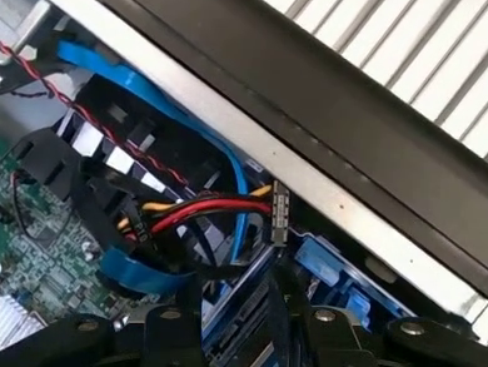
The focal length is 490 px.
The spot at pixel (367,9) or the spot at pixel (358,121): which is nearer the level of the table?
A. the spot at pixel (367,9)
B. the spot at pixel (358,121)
A.
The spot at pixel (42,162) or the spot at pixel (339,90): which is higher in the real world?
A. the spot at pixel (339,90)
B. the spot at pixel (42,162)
A.
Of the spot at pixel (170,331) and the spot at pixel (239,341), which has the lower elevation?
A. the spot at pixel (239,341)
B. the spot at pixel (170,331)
A.
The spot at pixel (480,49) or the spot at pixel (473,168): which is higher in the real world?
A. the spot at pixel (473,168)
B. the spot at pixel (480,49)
A.
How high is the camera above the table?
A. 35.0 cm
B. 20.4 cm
A.
